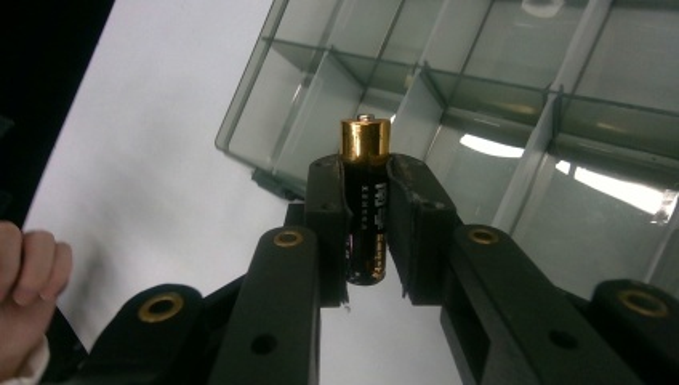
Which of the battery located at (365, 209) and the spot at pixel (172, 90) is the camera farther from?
The spot at pixel (172, 90)
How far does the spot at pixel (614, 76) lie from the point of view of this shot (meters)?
0.138 meters
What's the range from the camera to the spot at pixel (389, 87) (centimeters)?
18.0 centimeters
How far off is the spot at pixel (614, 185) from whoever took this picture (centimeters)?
13.1 centimeters
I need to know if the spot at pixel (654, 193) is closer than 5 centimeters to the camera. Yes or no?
No
